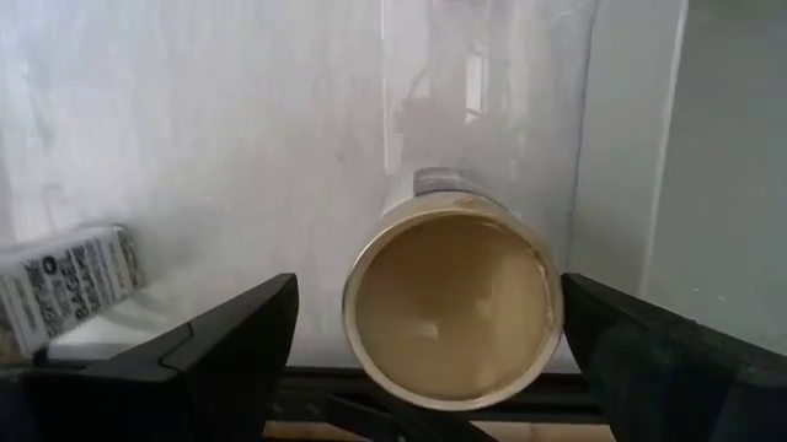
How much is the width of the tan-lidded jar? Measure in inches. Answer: 2.3 in
